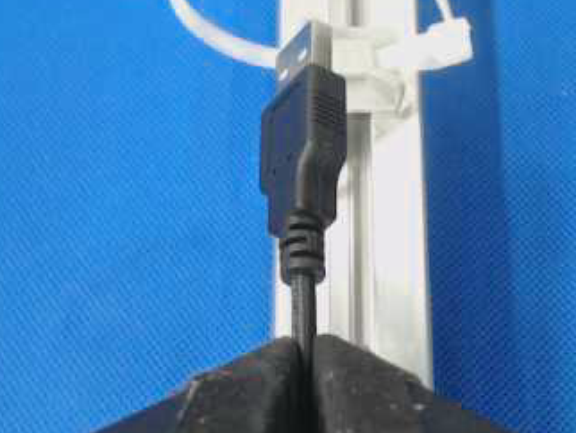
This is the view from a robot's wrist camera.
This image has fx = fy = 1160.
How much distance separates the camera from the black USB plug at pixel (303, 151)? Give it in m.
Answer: 0.168 m
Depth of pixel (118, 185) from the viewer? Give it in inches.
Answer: 10.1 in
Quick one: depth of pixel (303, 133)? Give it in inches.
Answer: 6.7 in
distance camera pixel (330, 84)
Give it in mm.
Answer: 173 mm
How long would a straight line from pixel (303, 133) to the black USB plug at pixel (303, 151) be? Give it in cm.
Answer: 0.3 cm
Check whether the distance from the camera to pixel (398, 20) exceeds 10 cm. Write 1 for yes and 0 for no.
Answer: 1
